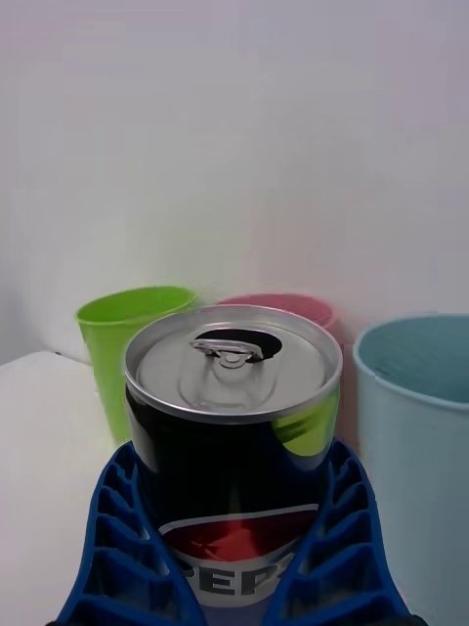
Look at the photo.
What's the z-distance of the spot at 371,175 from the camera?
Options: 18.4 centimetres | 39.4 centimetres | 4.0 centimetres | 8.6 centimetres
39.4 centimetres
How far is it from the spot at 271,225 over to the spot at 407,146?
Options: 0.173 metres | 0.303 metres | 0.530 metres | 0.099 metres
0.173 metres
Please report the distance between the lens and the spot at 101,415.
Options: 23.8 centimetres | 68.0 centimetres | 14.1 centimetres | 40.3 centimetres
68.0 centimetres
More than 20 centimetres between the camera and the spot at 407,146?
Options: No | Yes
Yes
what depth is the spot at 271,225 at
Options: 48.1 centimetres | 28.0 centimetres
48.1 centimetres
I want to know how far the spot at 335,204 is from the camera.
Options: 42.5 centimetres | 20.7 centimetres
42.5 centimetres
